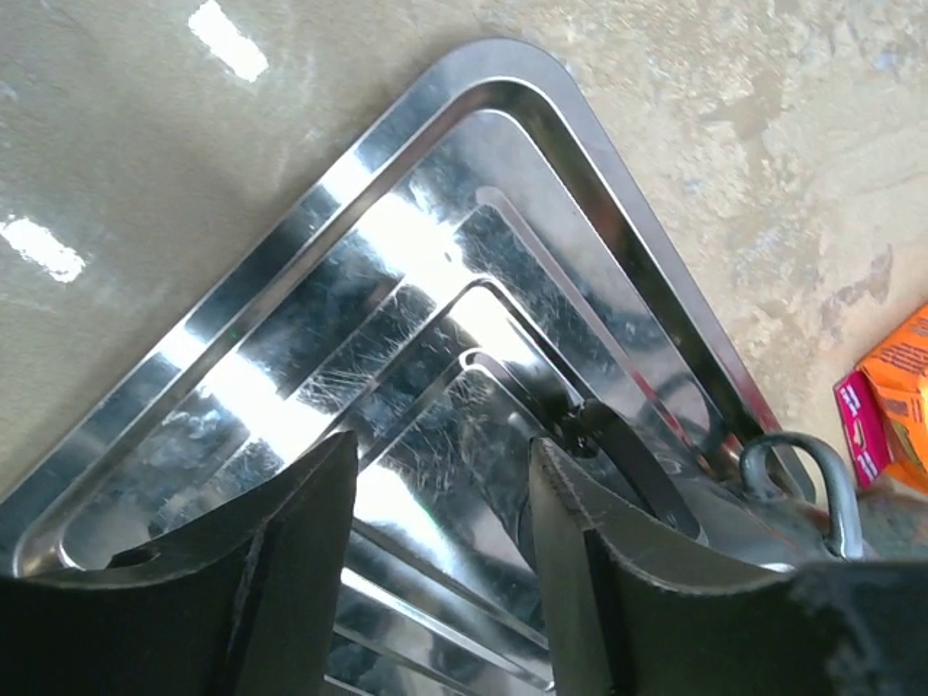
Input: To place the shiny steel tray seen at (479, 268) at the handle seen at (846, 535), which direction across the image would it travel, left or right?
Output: right
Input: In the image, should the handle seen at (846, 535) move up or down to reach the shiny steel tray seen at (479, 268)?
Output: up
